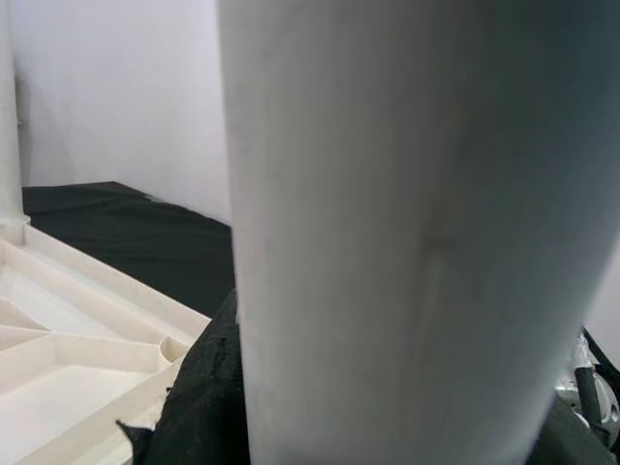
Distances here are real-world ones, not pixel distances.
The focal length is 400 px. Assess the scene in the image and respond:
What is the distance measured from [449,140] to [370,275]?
19 mm

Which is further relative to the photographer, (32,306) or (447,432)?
(32,306)

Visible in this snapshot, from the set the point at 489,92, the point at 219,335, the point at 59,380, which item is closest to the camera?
the point at 489,92

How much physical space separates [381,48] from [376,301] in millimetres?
31

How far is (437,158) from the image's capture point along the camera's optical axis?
0.149 feet

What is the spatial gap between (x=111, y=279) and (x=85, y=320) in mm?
91

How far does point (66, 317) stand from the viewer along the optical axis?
47.5cm

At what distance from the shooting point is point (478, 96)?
0.143ft

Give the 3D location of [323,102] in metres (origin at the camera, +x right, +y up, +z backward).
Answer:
(0.001, 0.016, -0.048)

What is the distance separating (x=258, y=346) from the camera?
65 millimetres

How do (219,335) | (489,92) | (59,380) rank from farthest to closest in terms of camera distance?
(59,380), (219,335), (489,92)

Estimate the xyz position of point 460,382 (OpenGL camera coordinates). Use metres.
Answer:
(0.021, -0.021, -0.056)

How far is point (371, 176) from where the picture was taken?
4.7 centimetres

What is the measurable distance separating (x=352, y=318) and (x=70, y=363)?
0.459 meters

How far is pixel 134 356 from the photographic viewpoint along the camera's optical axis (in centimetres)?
43.0

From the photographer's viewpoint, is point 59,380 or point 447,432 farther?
point 59,380

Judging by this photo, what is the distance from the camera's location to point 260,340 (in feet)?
0.209

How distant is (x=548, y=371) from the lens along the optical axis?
0.062m

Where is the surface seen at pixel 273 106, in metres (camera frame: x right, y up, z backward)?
(-0.005, 0.017, -0.052)

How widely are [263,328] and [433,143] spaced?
3.7cm

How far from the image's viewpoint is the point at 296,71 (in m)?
0.049
